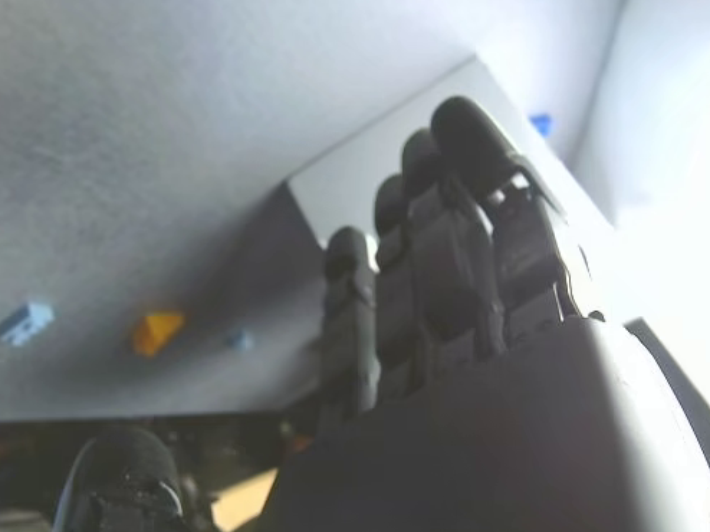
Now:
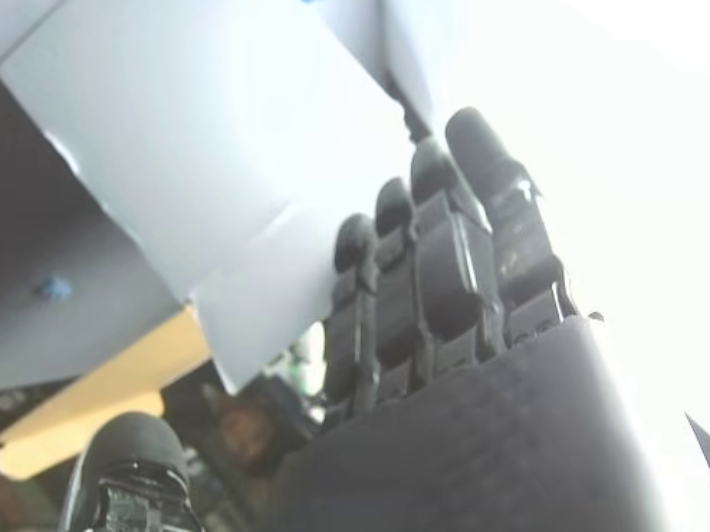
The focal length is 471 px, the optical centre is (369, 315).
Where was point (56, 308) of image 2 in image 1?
[238, 356]
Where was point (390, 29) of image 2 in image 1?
[585, 158]
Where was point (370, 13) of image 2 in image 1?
[571, 145]
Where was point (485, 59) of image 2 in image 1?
[691, 205]
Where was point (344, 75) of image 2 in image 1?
[600, 233]
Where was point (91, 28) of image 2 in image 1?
[374, 160]
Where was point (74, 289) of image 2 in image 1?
[255, 344]
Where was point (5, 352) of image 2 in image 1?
[182, 387]
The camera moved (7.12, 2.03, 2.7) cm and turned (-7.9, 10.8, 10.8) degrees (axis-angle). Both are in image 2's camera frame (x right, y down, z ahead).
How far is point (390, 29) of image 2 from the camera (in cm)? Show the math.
Match in image 1: (585, 158)
Lens distortion: small
With the camera's turn undone = (585, 158) rotated by (7.9, -10.8, -10.8) degrees = (457, 64)
Shift in x = 457 - 390 = 67 px
Pixels from centre = 457 - 369 = 88 px
Depth = (focal length * move right - pixels from centre * move ahead) / shift = (471 * 7.12 - 88 * 2.7) / 67 = (3353.52 - 237.6) / 67 = 3115.92 / 67 = 46.5 cm
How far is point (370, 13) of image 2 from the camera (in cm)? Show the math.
Match in image 1: (571, 145)
Lens distortion: small
With the camera's turn undone = (571, 145) rotated by (7.9, -10.8, -10.8) degrees = (442, 52)
Shift in x = 442 - 370 = 72 px
Pixels from centre = 442 - 369 = 73 px
Depth = (focal length * move right - pixels from centre * move ahead) / shift = (471 * 7.12 - 73 * 2.7) / 72 = (3353.52 - 197.1) / 72 = 3156.42 / 72 = 43.8 cm
